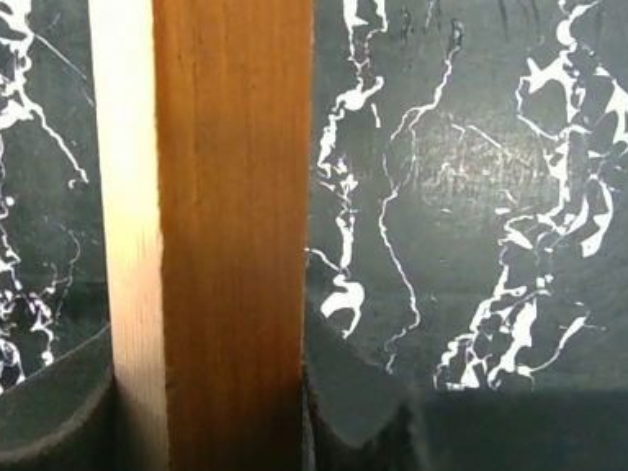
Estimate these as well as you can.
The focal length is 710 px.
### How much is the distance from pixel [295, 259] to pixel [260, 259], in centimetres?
0.5 centimetres

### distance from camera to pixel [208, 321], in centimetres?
8.8 centimetres

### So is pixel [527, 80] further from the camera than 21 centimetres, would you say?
Yes

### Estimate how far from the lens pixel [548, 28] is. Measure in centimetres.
30.8 centimetres

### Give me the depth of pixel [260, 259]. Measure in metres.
0.089 metres

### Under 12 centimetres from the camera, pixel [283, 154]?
Yes

